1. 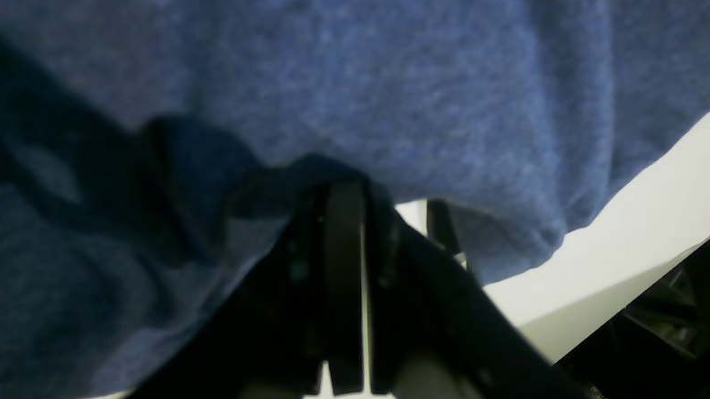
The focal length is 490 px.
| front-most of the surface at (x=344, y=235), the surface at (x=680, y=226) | the surface at (x=344, y=235) |
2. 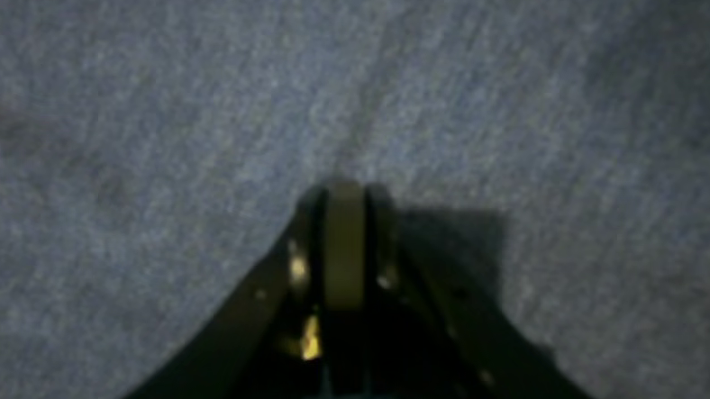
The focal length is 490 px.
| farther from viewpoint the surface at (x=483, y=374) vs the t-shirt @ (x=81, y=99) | the t-shirt @ (x=81, y=99) |
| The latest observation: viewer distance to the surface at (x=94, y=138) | 5.4 inches |
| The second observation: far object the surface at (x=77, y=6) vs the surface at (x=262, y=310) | the surface at (x=77, y=6) |
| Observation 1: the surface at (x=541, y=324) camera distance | 11.6 inches |
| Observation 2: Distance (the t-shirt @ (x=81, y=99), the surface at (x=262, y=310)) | 3.7 inches |
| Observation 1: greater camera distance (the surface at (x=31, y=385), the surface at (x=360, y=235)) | the surface at (x=31, y=385) |
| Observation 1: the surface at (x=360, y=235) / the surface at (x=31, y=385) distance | 3.6 inches |
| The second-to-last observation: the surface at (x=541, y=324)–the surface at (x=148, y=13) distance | 10.9 inches |
